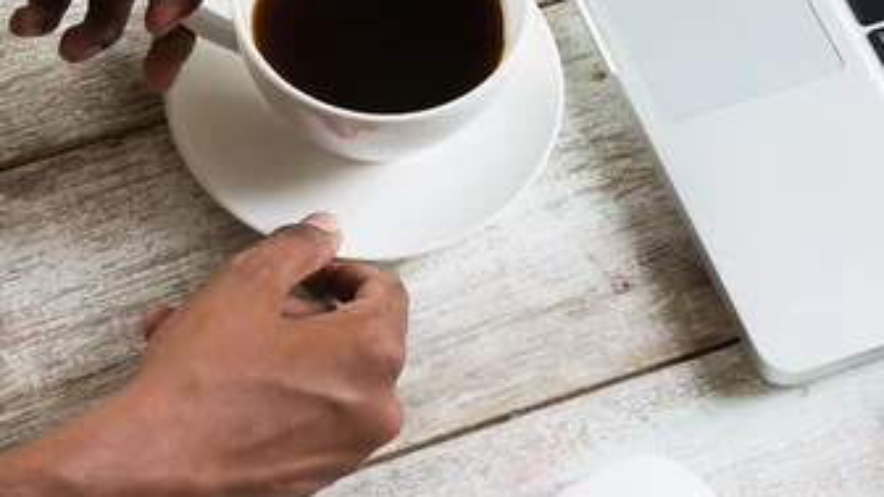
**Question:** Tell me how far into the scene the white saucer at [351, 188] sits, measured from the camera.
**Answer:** 87.3 cm

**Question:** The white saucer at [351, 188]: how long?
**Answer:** 13.5 cm

